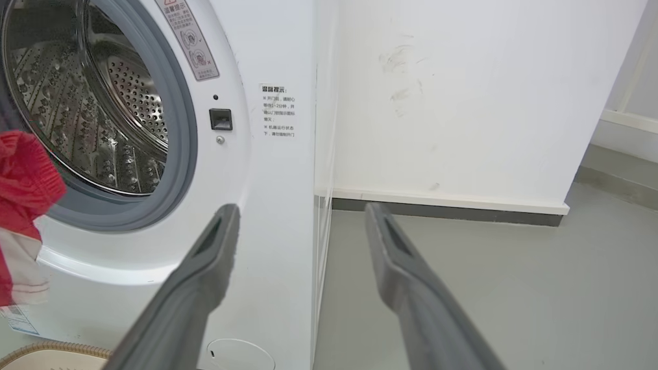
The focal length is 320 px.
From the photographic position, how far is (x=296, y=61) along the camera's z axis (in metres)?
0.273

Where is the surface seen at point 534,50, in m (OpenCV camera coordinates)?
(0.476, -0.312, 0.790)

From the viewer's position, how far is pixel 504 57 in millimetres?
803

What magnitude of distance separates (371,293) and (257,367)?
0.329 m

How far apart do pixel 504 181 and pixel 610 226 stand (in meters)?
0.393

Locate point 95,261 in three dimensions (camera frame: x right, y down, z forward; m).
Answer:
(-0.354, 0.115, 0.445)

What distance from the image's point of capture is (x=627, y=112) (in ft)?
4.192

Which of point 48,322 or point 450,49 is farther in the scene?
point 450,49

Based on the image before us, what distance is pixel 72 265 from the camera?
44.2cm

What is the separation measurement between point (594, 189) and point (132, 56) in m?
1.514

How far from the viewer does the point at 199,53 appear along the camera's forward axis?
29.2 cm

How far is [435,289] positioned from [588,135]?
3.362 ft

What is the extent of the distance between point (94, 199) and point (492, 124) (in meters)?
0.906

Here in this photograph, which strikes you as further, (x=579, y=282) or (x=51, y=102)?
(x=579, y=282)

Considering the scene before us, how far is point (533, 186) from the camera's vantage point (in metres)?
0.948

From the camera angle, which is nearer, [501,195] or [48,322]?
[48,322]

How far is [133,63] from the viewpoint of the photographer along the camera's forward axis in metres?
0.683

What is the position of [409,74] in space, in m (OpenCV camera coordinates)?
(0.200, -0.280, 0.840)

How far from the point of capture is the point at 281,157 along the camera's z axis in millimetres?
316

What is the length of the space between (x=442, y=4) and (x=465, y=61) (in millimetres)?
144

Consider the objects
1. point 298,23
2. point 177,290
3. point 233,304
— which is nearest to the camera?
point 177,290

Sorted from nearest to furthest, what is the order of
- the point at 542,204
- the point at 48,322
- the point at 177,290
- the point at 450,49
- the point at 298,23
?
1. the point at 177,290
2. the point at 298,23
3. the point at 48,322
4. the point at 450,49
5. the point at 542,204

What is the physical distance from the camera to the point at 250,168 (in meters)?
0.326
